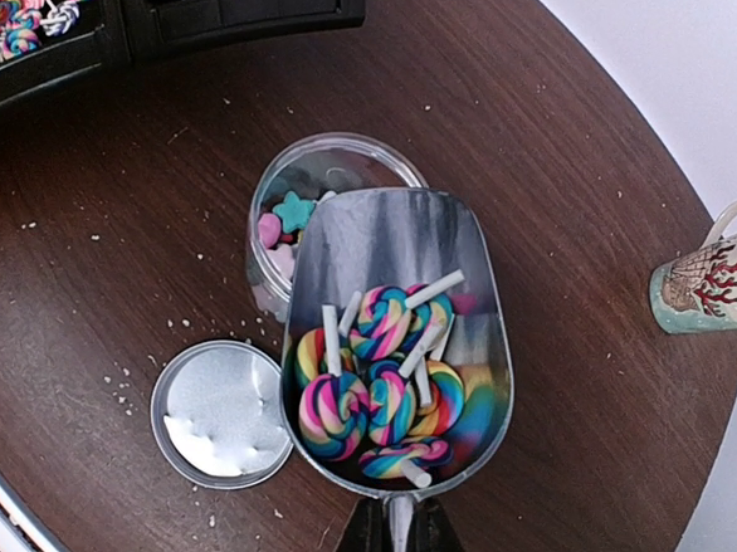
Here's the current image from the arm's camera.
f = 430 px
Q: With a barrier placed midway between the round metal lid at (x=219, y=431) and the scoop at (x=401, y=237), which side of it in the image, right or left, would the arm reach to grab the round metal lid at (x=219, y=431)?
A: left
Q: Looking from the camera, where would a wedge on the mug at (x=728, y=284) stop it from drifting sideways into the scoop at (x=401, y=237), left or right?
A: left
Q: Which side should I shove the round metal lid at (x=219, y=431) from, left or right, so it slides out of the frame across the closer side edge?
A: right
Q: From the camera's view, is it false that the mug at (x=728, y=284) is to the right of the gripper?
A: no
Q: If detections are sorted by top-left-origin y in descending order, which comes first, the round metal lid at (x=219, y=431) or the mug at (x=728, y=284)?
A: the round metal lid
Q: After exchanging the positions of the scoop at (x=401, y=237) and the mug at (x=728, y=284), would the camera see the mug at (x=728, y=284) as the more distant of the two?
A: no
